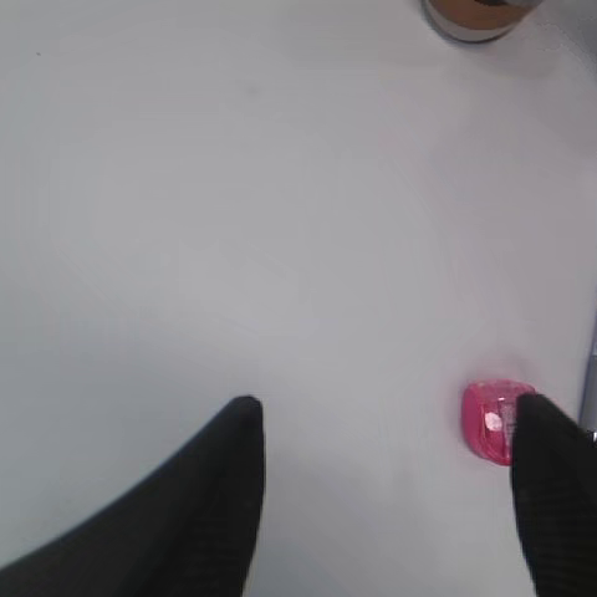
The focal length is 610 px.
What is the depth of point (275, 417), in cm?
28.5
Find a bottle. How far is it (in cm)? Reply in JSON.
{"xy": [473, 21], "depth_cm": 31.1}
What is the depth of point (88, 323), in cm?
26.5
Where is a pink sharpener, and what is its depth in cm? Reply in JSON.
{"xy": [490, 401], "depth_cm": 30.2}
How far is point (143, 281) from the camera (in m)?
0.27
